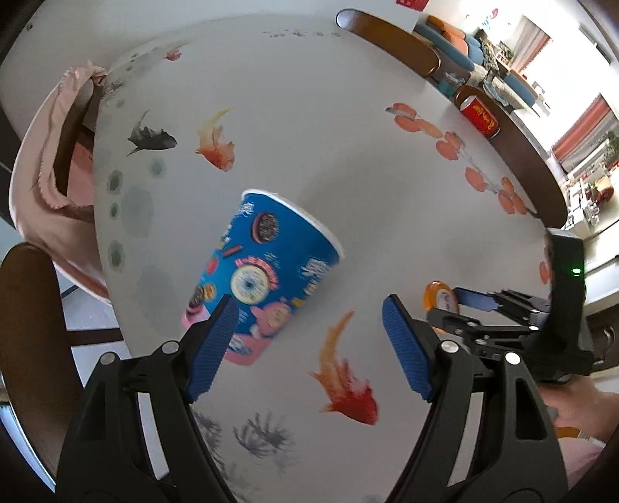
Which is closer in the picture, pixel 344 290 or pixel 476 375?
pixel 476 375

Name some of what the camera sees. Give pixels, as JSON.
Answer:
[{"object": "pink cloth", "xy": [51, 163]}]

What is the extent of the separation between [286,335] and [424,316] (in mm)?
150

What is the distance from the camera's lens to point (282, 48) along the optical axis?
1.368 ft

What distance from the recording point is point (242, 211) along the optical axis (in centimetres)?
15.4

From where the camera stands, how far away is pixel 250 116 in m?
0.301

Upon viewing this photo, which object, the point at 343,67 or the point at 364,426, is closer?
the point at 364,426

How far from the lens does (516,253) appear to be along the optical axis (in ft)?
1.014

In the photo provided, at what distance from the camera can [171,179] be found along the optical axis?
0.241 m

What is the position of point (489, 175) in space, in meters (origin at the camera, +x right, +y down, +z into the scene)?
(0.363, -0.139, 0.373)

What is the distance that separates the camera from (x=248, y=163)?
267 millimetres

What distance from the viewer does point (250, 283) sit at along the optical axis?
144 mm

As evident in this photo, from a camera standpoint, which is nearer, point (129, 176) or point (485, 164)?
point (129, 176)

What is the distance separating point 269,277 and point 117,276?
182 mm

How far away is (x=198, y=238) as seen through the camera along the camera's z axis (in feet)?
0.725

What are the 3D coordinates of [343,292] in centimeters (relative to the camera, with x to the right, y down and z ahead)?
(3.2, 4.7, 22.8)

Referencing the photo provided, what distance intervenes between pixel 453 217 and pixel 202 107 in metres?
0.408
